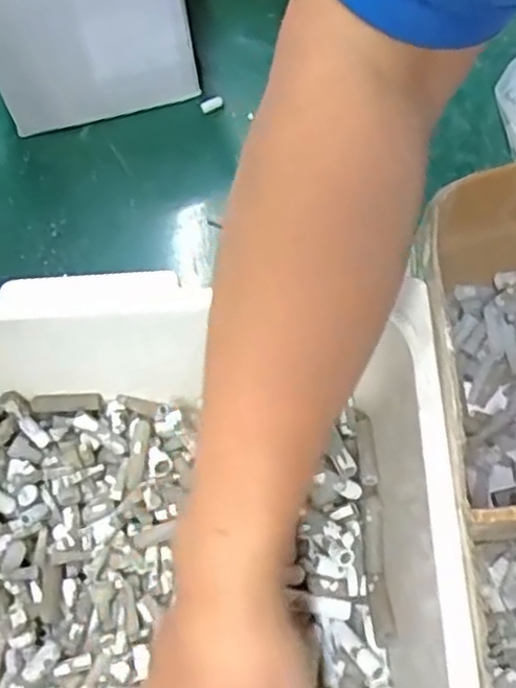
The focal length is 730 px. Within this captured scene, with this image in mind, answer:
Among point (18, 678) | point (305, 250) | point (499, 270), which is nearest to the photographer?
point (305, 250)

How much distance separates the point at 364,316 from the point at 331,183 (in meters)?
0.050

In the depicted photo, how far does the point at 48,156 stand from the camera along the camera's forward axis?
493 mm

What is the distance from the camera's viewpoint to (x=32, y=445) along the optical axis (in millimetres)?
367

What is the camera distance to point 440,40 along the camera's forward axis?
21.9 centimetres

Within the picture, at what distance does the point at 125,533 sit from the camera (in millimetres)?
368

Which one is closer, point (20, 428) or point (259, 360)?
point (259, 360)

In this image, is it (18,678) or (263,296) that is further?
(18,678)

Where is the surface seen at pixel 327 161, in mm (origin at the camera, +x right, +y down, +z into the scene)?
(24, -63, 243)

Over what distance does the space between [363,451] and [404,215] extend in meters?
0.142

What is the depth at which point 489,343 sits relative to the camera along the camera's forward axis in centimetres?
38.4

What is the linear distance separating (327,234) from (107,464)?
18.4 cm

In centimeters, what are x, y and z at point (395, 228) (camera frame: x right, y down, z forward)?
(4.9, -4.2, 25.5)

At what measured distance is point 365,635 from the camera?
0.347m

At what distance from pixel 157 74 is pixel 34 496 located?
27.0 centimetres

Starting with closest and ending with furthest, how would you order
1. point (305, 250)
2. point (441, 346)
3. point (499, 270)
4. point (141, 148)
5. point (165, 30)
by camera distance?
point (305, 250), point (441, 346), point (499, 270), point (165, 30), point (141, 148)

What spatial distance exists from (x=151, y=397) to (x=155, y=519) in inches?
2.33

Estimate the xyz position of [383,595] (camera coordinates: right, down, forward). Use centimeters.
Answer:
(5.7, 11.2, 33.8)

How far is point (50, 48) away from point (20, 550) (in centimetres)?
27.7

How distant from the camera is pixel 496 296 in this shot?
1.249ft

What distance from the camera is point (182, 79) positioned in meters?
0.474

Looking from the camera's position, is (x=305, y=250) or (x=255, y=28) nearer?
(x=305, y=250)

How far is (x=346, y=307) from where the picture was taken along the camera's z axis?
0.856ft
